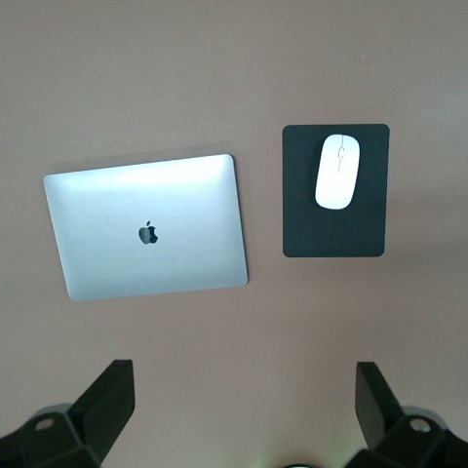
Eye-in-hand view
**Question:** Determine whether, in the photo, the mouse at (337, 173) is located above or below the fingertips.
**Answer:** above

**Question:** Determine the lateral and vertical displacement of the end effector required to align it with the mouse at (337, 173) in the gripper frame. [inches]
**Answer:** 4.5 to the right, then 4.9 up

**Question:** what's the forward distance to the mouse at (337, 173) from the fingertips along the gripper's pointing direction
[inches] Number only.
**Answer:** 16.4

